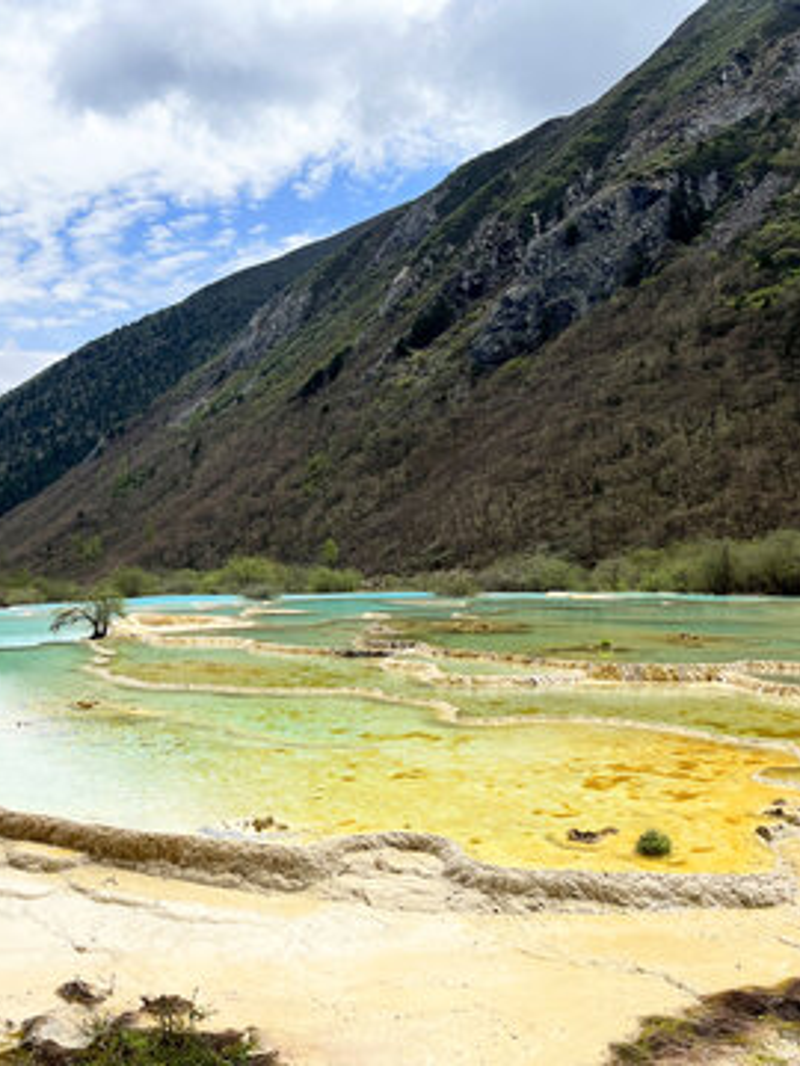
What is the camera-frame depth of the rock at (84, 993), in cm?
591.8
